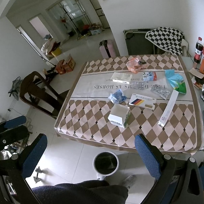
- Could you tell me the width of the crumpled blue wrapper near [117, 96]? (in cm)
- roughly 8.2 centimetres
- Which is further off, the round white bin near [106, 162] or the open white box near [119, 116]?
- the round white bin
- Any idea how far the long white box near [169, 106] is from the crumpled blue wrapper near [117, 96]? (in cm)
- roughly 30.2 centimetres
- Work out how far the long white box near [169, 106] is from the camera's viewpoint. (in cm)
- roughly 42.7 centimetres
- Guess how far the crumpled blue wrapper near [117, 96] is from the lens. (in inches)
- roughly 23.7 inches
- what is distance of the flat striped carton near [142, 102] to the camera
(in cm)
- roughly 54.0 centimetres
